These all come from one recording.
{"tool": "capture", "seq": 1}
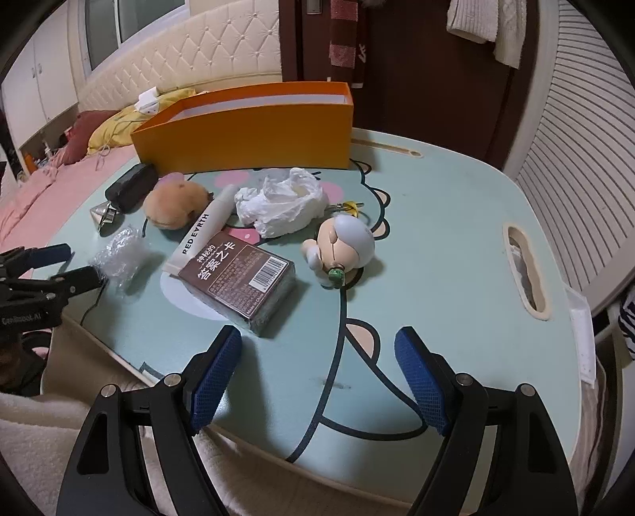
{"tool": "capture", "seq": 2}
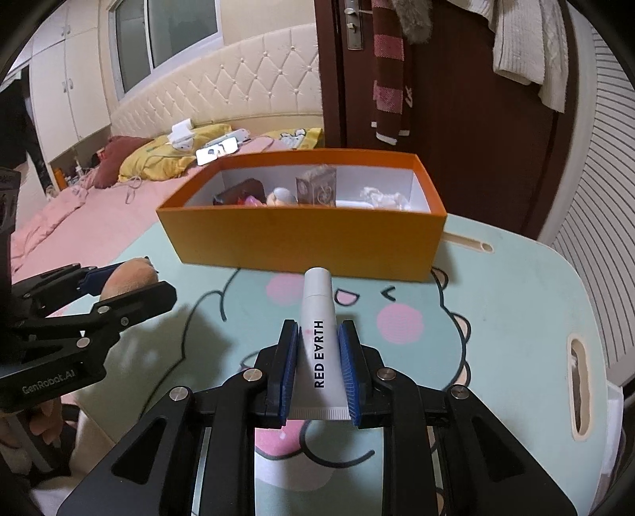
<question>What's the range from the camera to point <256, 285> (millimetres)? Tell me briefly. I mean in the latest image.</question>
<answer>Along the camera's viewing axis, point <256, 285> is 202 mm out.</answer>
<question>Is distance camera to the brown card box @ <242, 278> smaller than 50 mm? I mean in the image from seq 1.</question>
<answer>nope</answer>
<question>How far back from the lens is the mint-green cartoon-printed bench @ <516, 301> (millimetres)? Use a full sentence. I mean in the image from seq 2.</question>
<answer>From the look of it, the mint-green cartoon-printed bench @ <516, 301> is 165 mm from the camera.</answer>
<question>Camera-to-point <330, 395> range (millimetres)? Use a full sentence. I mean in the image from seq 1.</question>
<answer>From the look of it, point <330, 395> is 104 mm from the camera.</answer>
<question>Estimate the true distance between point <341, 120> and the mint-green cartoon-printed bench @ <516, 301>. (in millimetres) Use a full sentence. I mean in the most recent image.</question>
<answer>The actual distance between point <341, 120> and the mint-green cartoon-printed bench @ <516, 301> is close to 728 mm.</answer>
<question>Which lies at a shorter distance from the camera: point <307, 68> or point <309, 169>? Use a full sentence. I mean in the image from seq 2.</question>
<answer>Between point <307, 68> and point <309, 169>, the one more in the foreground is point <309, 169>.</answer>
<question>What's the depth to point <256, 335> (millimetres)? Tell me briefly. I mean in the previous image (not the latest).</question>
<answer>The depth at point <256, 335> is 123 mm.</answer>
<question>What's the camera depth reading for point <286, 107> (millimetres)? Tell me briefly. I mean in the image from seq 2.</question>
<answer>Point <286, 107> is at a depth of 727 mm.</answer>
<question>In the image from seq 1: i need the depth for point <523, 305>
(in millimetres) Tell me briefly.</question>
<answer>Measured from the camera, point <523, 305> is 130 mm away.</answer>
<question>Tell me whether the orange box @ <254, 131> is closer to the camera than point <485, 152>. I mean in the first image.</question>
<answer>yep</answer>
